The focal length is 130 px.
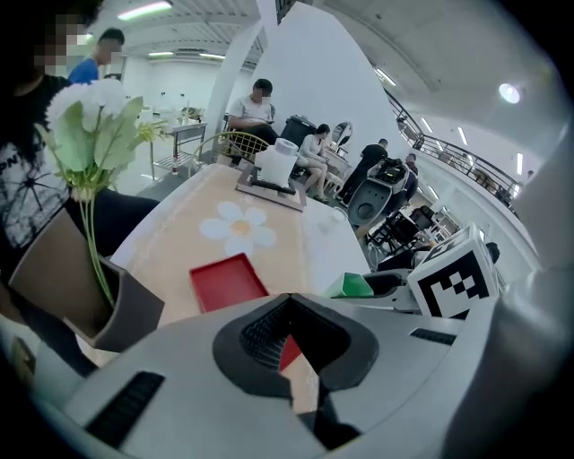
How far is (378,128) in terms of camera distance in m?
2.526

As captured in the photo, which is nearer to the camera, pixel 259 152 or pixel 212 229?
pixel 212 229

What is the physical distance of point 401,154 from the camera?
290.2 centimetres

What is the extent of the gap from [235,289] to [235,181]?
1.159ft

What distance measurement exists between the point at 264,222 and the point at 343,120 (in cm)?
339.1

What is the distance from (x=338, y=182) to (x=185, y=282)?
2.784 m

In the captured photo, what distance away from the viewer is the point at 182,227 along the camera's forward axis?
238 mm

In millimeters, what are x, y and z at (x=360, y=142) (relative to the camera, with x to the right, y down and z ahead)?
(1744, -2099, 2725)

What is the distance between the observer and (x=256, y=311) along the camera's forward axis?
0.077 meters

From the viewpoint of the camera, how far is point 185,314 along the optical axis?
14.7 cm

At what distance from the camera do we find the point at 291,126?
2.006 m

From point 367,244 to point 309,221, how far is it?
1.950m

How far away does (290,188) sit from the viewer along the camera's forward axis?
1.484 ft

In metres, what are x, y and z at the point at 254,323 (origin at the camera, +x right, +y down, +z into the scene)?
(-0.019, 0.054, 0.066)

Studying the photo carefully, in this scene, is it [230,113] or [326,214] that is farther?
[230,113]

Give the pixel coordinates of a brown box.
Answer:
(67, 288)

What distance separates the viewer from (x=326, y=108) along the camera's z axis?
2.210 m

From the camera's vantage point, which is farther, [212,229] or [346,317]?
[212,229]
